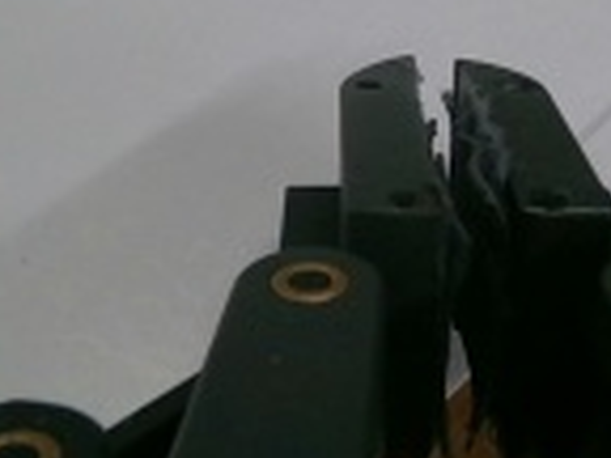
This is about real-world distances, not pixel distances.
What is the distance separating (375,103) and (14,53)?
0.157 ft

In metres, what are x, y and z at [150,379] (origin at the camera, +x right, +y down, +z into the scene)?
(-0.016, 0.015, 0.099)

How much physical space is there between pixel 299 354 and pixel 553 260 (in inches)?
1.01

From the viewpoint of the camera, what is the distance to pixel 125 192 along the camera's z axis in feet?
0.35

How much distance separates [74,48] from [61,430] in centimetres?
6.5

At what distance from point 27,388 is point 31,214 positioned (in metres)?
0.02

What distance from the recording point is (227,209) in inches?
4.24

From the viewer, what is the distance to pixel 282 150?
0.11 m

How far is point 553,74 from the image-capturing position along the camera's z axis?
122 millimetres

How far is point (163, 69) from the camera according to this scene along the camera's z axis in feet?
0.38

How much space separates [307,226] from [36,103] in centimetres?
4.3

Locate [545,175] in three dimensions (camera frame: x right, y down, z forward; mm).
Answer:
(21, -5, 80)

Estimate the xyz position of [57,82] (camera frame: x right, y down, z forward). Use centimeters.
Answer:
(-3.0, -1.8, 11.1)

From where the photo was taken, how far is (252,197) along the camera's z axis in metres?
0.11

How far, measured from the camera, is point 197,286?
0.340 feet

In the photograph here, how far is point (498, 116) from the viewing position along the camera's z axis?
8.8cm

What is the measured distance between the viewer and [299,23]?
0.12 metres
